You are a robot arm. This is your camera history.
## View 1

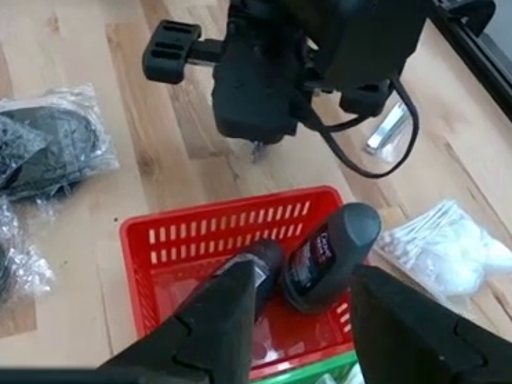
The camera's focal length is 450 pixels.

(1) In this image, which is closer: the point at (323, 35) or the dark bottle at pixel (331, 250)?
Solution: the point at (323, 35)
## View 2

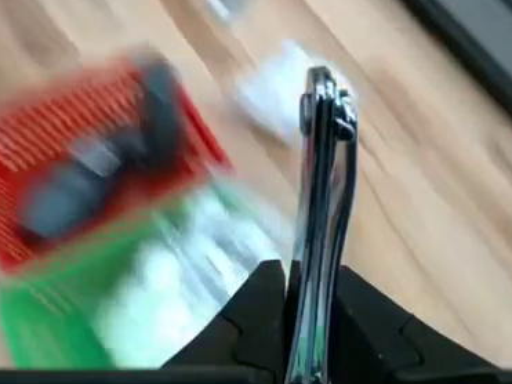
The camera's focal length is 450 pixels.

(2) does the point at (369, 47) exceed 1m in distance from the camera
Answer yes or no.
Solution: no
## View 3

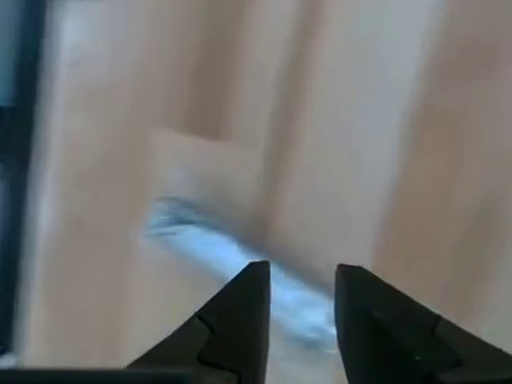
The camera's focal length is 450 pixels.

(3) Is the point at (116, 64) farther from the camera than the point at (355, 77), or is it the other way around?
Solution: the point at (116, 64)
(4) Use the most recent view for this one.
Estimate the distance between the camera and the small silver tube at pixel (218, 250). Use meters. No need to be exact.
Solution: approximately 0.17m
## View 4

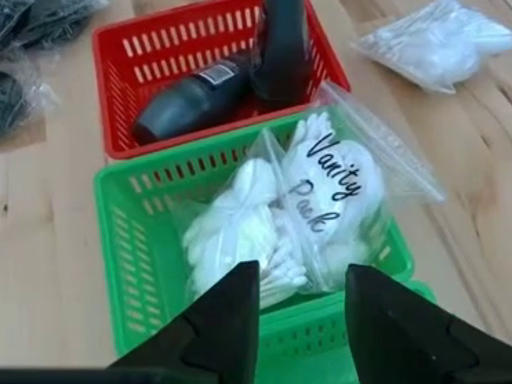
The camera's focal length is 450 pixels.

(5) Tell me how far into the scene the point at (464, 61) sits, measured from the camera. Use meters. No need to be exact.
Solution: approximately 0.31m
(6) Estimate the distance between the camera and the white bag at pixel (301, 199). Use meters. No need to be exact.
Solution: approximately 0.24m
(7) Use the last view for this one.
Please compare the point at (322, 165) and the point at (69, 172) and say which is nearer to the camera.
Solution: the point at (322, 165)
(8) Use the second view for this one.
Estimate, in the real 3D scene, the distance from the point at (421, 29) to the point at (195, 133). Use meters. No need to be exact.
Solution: approximately 0.28m
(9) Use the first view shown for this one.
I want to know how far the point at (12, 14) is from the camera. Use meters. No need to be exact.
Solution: approximately 0.45m
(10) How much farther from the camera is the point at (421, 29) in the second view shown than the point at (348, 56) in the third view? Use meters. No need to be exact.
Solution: 0.31m
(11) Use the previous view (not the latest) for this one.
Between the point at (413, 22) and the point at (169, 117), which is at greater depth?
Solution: the point at (169, 117)
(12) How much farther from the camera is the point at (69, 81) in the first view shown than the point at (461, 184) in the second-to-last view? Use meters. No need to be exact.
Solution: 0.27m
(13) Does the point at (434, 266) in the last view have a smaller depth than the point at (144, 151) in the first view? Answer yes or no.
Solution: yes
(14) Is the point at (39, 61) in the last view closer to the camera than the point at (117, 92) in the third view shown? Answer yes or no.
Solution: no
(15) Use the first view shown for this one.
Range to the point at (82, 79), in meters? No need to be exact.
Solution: approximately 0.42m
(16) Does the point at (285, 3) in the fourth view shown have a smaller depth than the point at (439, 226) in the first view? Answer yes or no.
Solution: yes
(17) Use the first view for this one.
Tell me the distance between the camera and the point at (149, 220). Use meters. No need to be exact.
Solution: approximately 0.28m
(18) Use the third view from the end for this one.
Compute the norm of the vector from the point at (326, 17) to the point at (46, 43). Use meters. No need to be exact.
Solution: approximately 0.26m
